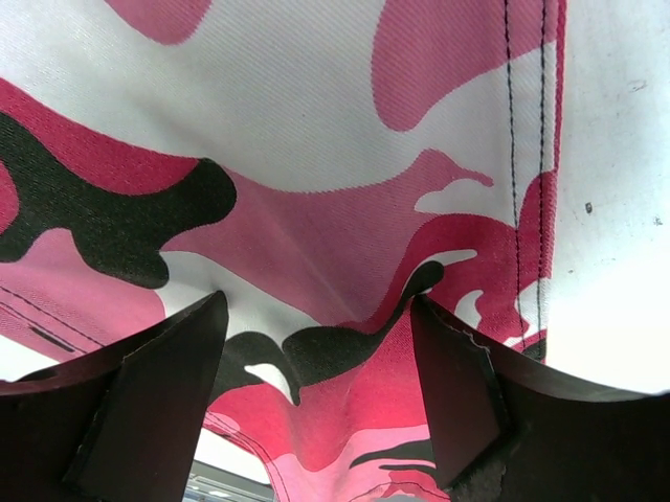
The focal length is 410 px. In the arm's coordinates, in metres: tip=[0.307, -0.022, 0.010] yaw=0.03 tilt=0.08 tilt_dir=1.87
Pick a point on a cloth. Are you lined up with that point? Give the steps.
Cloth: pixel (321, 161)
Where the gripper would land: (317, 302)
Offset right in the image ≈ 0.003 m
Offset up in the image ≈ 0.064 m
Image right, in the arm's axes = (cos(yaw), sin(yaw)) = (cos(0.03), sin(0.03)) = (1.000, 0.030)
Image up, in the arm's axes = (-sin(yaw), cos(yaw)) = (-0.030, 1.000)
Move = offset right × image right + offset up × image up = 0.003 × (1.000, 0.030) + 0.064 × (-0.030, 1.000) = (0.001, 0.064) m
New position = tip + move = (0.307, -0.022) + (0.001, 0.064) = (0.308, 0.042) m
Length of the move = √(0.001² + 0.064²) = 0.064 m
Lined up (within 0.02 m)? 0.064 ≥ 0.02, so no
